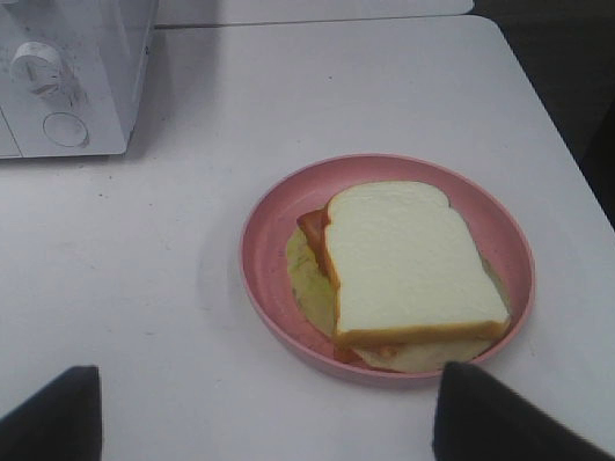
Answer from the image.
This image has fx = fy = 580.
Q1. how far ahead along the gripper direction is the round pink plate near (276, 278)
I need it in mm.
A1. 299 mm

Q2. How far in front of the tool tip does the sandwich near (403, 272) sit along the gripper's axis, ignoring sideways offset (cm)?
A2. 25.2 cm

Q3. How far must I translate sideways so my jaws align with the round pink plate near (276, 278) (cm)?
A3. right: 1.2 cm

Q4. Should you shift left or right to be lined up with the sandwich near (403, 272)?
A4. right

